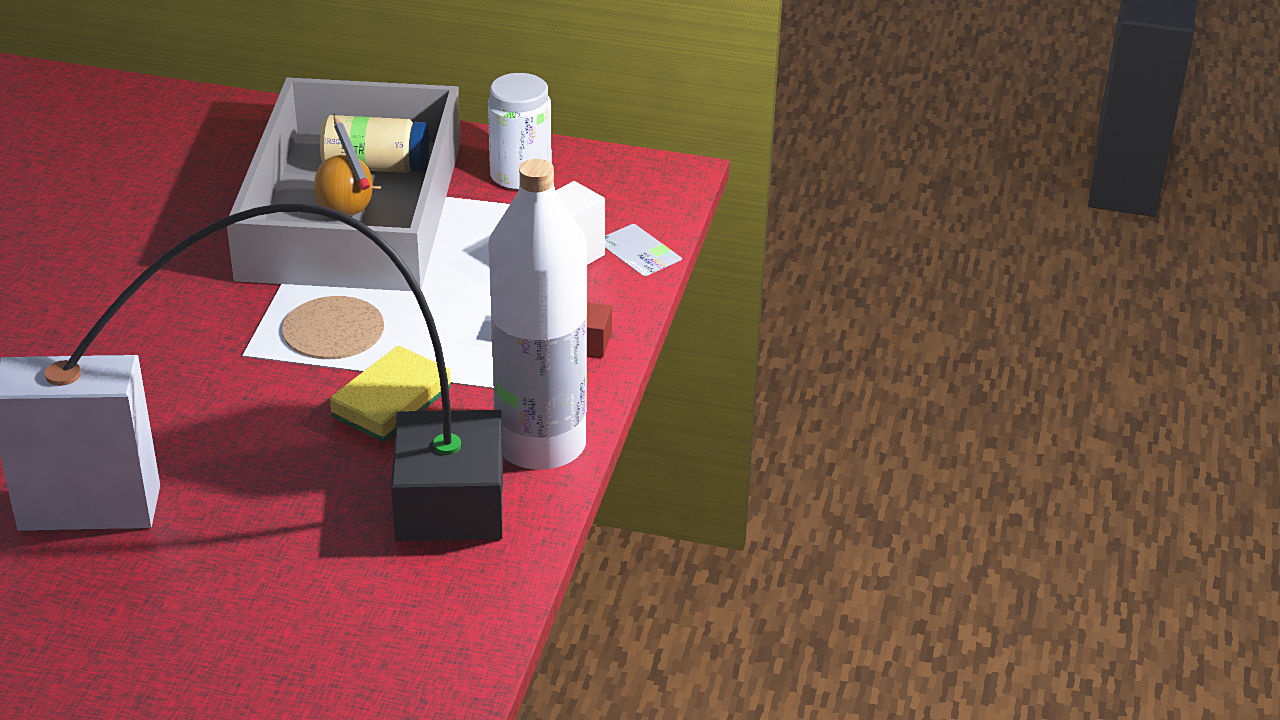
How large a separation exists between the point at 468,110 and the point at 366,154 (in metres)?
0.43

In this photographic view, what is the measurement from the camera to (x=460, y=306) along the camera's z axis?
2131 millimetres

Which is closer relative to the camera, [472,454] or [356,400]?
[472,454]

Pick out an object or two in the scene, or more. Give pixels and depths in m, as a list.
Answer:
- pencil [351,154]: 2.212 m
- sponge [387,392]: 1.975 m

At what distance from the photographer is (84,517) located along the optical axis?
184.4cm

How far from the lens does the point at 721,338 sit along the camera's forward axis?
2825mm

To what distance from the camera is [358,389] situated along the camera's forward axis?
77.89 inches

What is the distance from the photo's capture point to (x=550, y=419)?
1.90 metres

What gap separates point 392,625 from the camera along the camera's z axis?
176.7 cm

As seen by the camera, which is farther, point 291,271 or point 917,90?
point 917,90

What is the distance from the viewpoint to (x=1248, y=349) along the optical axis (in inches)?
136.79

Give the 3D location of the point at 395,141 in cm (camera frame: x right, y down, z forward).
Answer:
(-27.5, -24.6, 228.4)

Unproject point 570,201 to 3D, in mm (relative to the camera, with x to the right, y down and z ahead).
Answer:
(-74, -168, 2156)

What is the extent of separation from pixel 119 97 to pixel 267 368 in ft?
1.91

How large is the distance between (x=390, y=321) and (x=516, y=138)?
0.28 m

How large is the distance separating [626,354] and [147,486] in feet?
1.66

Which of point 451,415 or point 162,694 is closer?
point 162,694

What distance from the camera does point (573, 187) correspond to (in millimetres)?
2178
